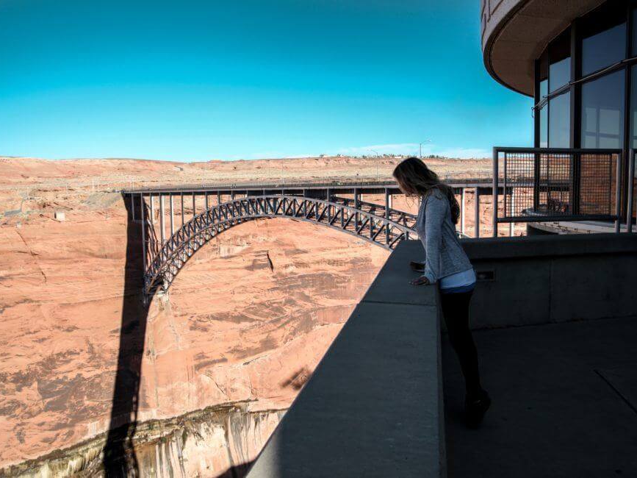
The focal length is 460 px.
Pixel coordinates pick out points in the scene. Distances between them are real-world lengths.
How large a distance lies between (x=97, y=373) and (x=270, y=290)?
890cm

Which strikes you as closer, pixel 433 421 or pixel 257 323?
pixel 433 421

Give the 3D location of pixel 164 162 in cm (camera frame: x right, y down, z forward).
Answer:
(-2187, -1090, 6627)

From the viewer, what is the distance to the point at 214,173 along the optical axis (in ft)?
180

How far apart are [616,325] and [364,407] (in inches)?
139

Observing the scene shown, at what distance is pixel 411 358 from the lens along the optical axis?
1674 mm

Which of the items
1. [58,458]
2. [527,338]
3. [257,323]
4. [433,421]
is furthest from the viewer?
[257,323]

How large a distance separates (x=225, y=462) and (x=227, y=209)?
433 inches

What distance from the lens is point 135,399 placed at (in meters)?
21.3

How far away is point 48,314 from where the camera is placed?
2216cm

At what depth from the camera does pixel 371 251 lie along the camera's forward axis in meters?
23.7

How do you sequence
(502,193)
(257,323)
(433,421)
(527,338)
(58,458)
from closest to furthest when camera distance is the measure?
(433,421), (527,338), (502,193), (58,458), (257,323)

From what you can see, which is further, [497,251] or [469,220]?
[469,220]

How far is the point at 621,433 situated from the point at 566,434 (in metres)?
0.26

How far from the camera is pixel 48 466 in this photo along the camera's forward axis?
1780cm

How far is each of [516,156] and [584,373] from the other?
97.5 inches

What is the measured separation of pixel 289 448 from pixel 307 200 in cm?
1728

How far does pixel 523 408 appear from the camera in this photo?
8.43 ft

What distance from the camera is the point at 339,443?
1.12 metres

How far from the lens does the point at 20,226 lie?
23.2m

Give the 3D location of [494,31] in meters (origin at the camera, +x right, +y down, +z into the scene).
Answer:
(2.49, -2.91, 6.46)

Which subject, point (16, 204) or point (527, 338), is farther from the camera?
point (16, 204)

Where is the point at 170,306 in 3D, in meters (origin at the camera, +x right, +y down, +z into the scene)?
(-7.85, 3.58, 24.85)
